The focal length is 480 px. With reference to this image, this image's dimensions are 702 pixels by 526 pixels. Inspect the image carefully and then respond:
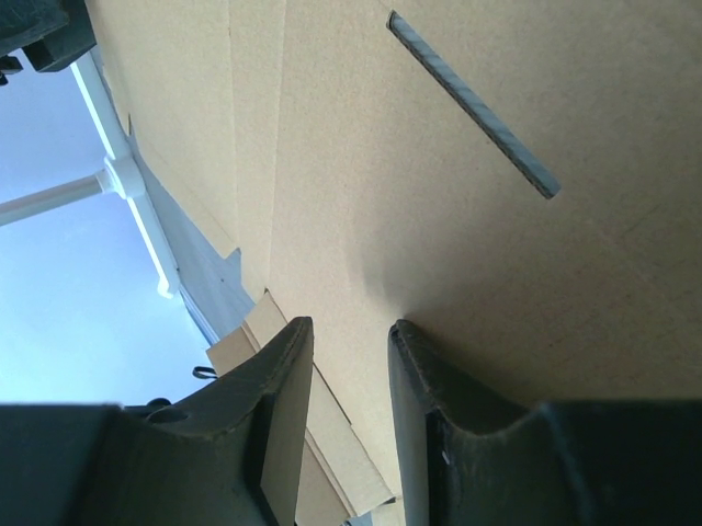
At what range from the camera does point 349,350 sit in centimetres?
19.4

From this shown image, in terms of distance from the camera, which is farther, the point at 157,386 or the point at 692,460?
the point at 157,386

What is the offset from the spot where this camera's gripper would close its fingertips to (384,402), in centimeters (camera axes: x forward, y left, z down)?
(3.5, -1.4, 3.5)

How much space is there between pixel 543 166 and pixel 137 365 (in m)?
0.823

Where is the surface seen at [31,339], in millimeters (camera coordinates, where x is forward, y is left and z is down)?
(673, 454, 108)

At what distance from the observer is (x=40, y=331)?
676mm

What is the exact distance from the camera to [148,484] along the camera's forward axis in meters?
0.041

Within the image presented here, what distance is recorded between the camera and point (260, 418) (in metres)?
0.073

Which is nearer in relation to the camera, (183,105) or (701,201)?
(701,201)

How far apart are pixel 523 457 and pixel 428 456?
0.032m

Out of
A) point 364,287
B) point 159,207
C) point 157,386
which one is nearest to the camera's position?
point 364,287

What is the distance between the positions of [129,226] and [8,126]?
0.187 meters

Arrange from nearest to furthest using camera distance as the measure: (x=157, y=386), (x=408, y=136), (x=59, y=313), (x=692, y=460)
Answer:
(x=692, y=460) → (x=408, y=136) → (x=59, y=313) → (x=157, y=386)

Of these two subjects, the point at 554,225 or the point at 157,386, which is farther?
the point at 157,386

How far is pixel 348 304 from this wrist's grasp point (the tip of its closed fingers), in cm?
2.4

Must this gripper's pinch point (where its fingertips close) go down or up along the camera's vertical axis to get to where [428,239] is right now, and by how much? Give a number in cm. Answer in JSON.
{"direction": "up", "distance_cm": 2.6}

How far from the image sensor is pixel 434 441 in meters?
0.065

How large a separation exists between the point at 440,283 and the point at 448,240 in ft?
0.046

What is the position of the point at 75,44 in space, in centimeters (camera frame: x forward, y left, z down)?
(30.7, 17.7, -14.1)

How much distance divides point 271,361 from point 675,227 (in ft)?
0.254

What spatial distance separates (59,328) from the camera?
0.690m

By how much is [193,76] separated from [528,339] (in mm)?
185

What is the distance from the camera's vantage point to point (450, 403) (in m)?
0.078

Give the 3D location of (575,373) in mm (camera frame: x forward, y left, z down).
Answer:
(91, -44, 21)

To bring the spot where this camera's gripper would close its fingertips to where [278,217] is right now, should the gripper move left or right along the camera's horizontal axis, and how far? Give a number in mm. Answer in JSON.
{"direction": "left", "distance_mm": 30}

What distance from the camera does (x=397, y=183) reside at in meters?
0.114

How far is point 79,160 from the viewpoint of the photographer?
62.4 centimetres
